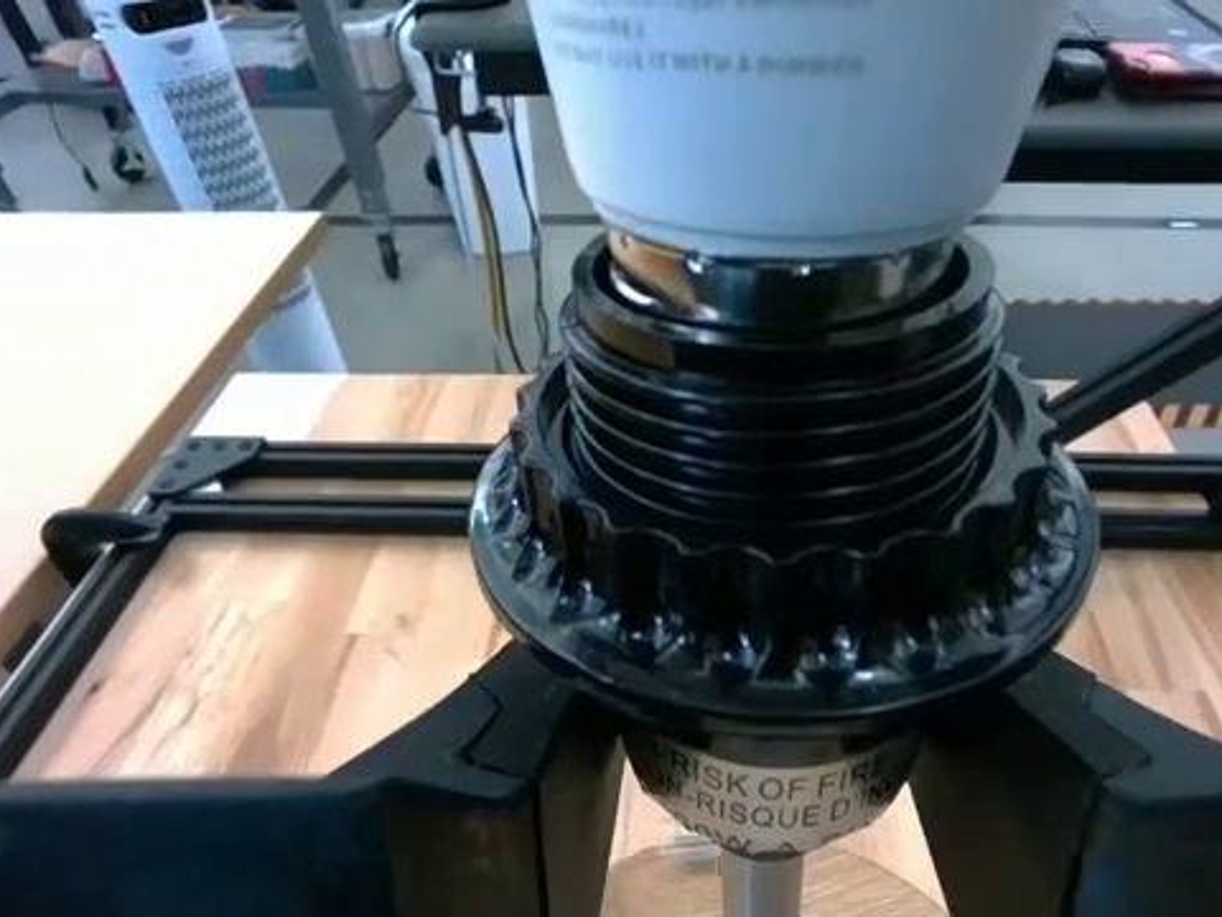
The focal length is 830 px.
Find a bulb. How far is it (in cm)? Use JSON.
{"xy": [790, 128], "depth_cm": 5.4}
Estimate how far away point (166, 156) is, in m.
1.384
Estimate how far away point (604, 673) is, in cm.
6.6
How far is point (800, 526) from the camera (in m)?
0.065
